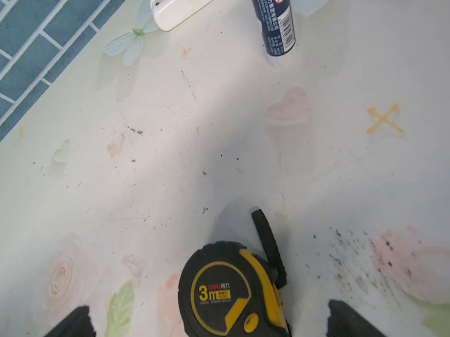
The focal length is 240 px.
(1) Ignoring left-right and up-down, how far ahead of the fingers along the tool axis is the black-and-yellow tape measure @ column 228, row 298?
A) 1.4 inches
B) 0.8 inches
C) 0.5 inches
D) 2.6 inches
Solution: A
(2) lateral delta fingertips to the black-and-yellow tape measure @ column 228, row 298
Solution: right: 0.5 inches
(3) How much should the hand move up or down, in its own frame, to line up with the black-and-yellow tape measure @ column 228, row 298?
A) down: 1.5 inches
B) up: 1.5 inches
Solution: A
